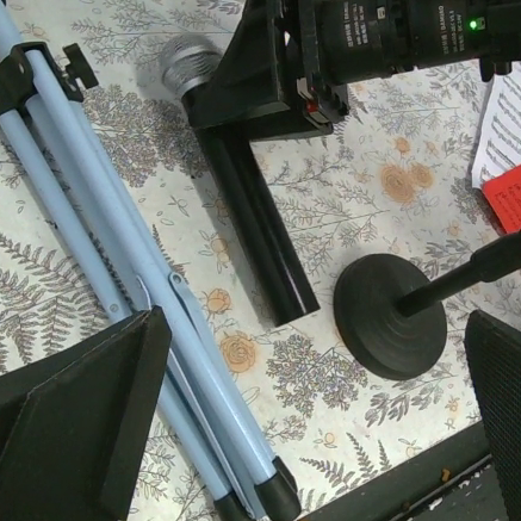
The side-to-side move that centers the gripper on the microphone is 95 mm to the left.
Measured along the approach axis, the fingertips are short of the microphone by 273 mm.
